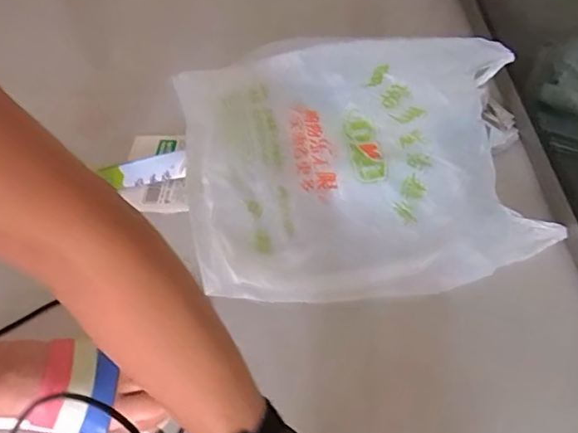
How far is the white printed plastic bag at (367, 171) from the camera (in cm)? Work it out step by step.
Edges: (192, 228), (564, 228)
Physical size ≈ 43.4 cm
Size in pixels = 564 - 192 = 372 px
Focal length ≈ 510 px
Depth = focal length * physical size / size in pixels = 510 * 43.4 / 372 = 59.5 cm
